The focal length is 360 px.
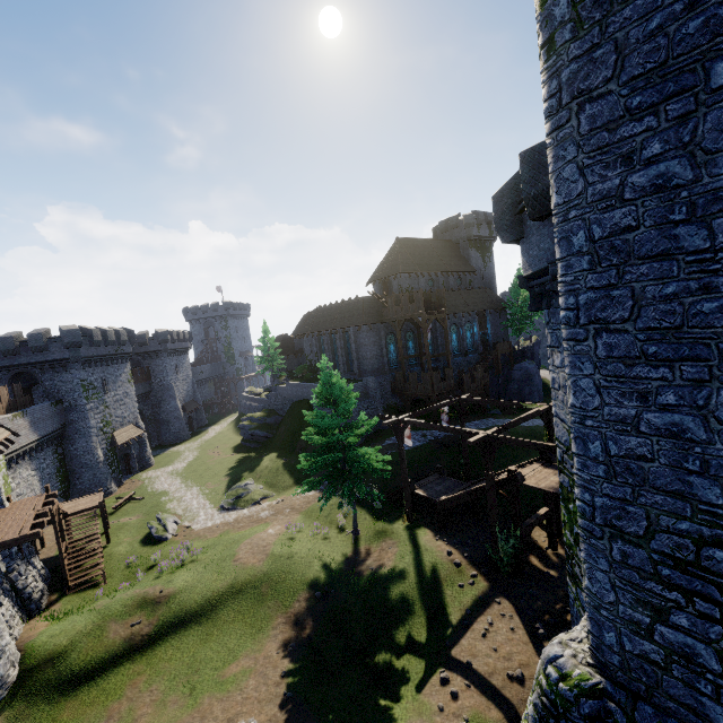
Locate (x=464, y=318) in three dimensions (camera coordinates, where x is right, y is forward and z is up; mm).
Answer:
(14047, 49125, 5910)

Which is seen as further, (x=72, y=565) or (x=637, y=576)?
(x=72, y=565)

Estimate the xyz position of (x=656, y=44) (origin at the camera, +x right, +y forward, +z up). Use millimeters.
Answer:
(4041, 4945, 4335)

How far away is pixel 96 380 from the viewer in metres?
38.1

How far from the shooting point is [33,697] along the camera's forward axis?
14.1 meters

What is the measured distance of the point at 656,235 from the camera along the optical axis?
17.3 ft

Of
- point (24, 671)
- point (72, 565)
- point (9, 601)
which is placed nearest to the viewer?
point (24, 671)

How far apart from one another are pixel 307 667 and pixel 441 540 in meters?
8.97

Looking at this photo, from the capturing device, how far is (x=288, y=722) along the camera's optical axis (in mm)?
12344

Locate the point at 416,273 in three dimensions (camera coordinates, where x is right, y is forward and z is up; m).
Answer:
(7.19, 47.47, 11.50)

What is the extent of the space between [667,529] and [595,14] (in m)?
7.98

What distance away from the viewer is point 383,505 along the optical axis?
24.8 metres

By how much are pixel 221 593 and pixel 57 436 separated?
26648 millimetres

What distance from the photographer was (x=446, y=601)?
52.5 feet

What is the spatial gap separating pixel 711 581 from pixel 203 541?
27251 mm

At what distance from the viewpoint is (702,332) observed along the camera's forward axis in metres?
5.03

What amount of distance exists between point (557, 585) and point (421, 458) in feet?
46.6

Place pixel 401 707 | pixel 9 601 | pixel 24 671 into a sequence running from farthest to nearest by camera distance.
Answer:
pixel 9 601, pixel 24 671, pixel 401 707

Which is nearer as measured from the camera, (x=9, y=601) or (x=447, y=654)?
(x=447, y=654)

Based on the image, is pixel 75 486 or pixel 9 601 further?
pixel 75 486

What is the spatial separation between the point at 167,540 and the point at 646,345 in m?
30.8

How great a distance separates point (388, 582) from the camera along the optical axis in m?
17.5

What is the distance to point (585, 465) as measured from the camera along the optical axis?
663 cm
